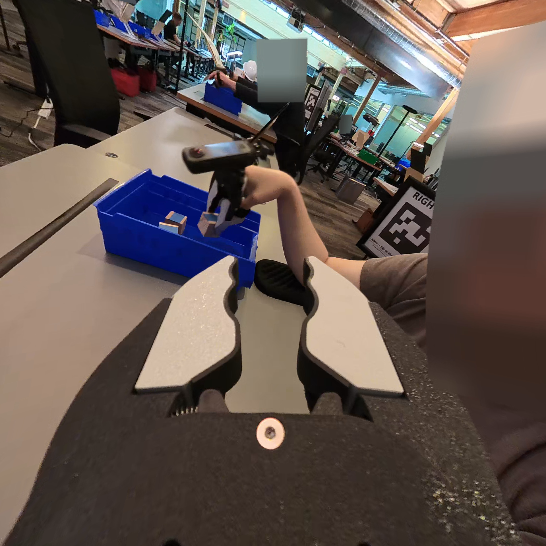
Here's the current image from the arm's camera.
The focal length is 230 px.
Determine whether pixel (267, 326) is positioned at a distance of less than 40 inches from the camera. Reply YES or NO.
YES

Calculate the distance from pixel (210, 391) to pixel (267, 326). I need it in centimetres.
About 41.4 centimetres

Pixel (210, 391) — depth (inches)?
About 2.4 inches

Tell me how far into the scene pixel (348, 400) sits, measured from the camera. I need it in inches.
About 2.5 inches

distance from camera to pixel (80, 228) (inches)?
About 17.7 inches

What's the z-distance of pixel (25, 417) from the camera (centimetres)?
About 24.0 centimetres

